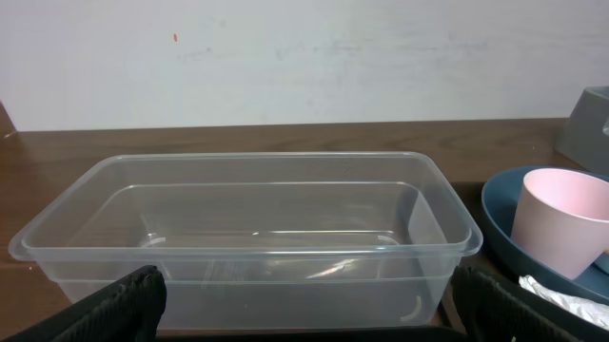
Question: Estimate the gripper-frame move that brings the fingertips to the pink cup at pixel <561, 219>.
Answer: right by 7.9 in / down by 2.6 in / forward by 5.0 in

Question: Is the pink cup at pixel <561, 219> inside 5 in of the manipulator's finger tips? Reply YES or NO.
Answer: NO

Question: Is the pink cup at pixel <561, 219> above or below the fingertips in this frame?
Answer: above

